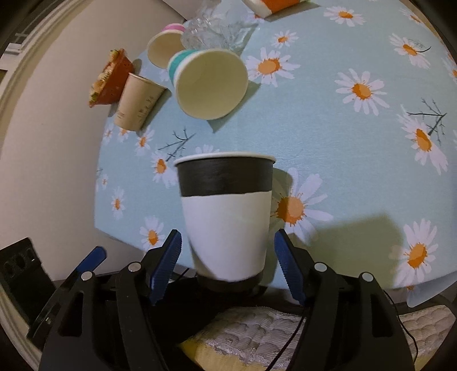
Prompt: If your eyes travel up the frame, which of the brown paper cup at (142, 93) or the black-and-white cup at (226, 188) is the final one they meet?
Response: The brown paper cup

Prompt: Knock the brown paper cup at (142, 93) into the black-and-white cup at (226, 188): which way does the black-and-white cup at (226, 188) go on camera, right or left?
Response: Right

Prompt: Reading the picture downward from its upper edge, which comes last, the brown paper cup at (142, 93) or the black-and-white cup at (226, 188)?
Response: The black-and-white cup

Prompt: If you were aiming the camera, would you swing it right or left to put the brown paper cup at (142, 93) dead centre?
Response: Left

